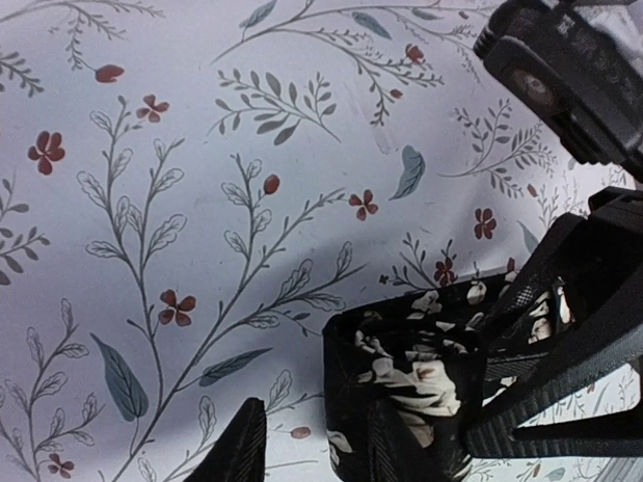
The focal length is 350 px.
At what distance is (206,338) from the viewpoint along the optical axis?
0.120 m

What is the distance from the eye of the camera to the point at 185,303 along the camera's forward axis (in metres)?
0.119

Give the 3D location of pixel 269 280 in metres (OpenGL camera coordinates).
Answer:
(-0.019, -0.015, -0.129)

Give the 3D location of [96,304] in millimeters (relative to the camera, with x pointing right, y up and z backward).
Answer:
(-80, -23, -108)

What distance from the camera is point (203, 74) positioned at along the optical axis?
126 mm

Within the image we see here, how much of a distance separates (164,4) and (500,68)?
0.137m

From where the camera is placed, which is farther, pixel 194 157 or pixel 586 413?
pixel 586 413

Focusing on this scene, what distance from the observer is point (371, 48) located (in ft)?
0.499

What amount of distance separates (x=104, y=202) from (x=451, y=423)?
0.135 metres

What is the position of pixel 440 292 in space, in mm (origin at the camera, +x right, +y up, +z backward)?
(53, -23, -150)

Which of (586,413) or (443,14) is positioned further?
(586,413)

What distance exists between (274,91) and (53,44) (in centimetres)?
10.3

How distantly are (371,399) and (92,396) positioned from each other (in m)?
0.100

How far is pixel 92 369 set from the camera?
0.105m

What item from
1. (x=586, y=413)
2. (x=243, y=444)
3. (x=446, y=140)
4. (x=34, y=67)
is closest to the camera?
(x=243, y=444)

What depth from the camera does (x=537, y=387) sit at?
0.076 meters

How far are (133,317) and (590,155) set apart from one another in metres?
0.159

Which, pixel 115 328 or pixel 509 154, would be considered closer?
pixel 115 328

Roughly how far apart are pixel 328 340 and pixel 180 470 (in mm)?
81

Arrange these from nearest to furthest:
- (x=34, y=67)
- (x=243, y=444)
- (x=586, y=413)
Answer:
(x=243, y=444)
(x=34, y=67)
(x=586, y=413)

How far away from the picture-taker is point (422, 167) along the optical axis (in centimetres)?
15.5

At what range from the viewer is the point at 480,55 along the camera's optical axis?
0.093m

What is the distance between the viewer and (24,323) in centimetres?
9.7
